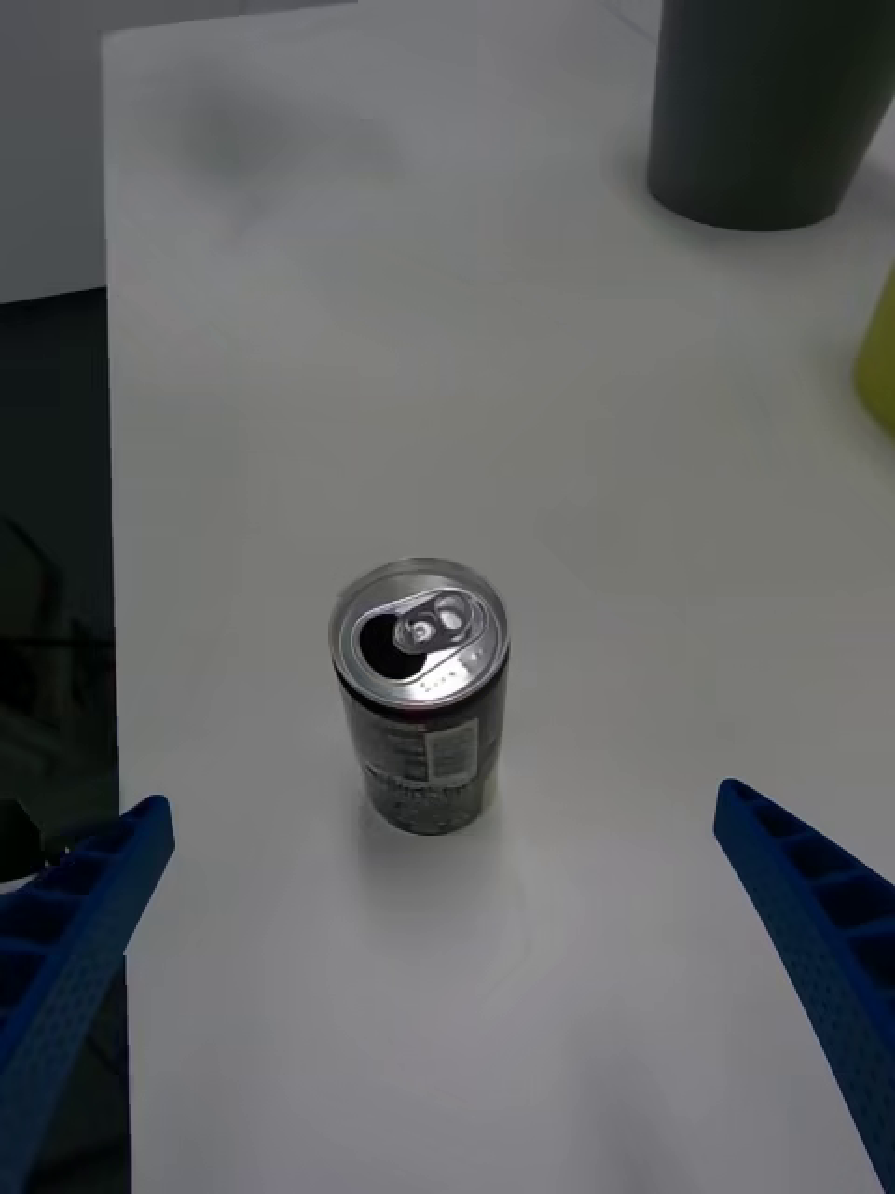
Is the can small enough across to fit a 7 cm opening?
[a] Yes
[b] No
-> [a]
